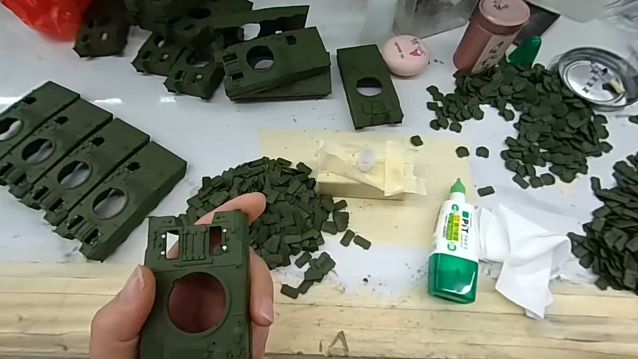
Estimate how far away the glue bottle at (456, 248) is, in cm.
24.1
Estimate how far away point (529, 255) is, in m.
0.223
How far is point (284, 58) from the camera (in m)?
0.290
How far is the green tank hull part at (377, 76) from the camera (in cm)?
31.2
